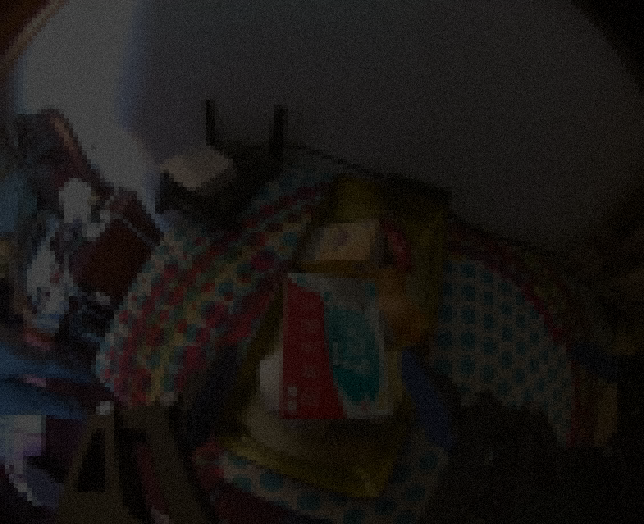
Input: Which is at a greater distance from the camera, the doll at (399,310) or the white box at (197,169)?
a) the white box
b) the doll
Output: a)
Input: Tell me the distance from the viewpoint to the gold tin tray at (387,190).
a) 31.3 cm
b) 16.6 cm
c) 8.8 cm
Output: a)
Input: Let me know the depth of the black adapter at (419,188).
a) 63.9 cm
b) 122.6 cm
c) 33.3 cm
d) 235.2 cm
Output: c)
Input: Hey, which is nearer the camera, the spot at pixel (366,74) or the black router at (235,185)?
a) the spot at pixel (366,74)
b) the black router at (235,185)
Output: a)
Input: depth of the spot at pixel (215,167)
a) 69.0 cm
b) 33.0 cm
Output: b)
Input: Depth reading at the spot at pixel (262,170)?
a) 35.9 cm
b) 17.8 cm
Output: a)
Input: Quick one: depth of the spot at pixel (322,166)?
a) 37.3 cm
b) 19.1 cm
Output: a)
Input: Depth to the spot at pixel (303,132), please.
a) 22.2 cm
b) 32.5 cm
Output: b)
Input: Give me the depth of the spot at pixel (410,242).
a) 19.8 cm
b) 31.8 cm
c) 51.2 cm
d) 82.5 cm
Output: b)
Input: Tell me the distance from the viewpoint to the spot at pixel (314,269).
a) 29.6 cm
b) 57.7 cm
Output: a)
